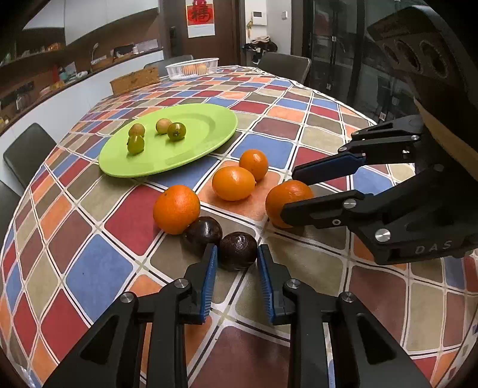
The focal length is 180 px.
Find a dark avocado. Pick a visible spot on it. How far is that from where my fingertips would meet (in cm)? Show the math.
Where the fingertips would meet: at (236, 251), depth ≈ 13.1 cm
Dark avocado: at (238, 248), depth ≈ 11.7 cm
Forward = object depth - fingertip depth = 11.7 - 13.1 = -1.4 cm
Right of the fingertips ≈ 0.1 cm
Down from the fingertips ≈ -0.5 cm
Total distance = √(forward² + right² + down²) = √((-1.4)² + 0.1² + (-0.5)²) = 1.5 cm
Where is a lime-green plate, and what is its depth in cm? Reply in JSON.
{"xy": [209, 124], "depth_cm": 27.0}
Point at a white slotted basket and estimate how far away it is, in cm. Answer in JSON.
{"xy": [198, 67], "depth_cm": 61.8}
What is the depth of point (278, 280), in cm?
8.4
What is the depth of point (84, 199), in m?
0.183
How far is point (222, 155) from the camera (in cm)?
22.3
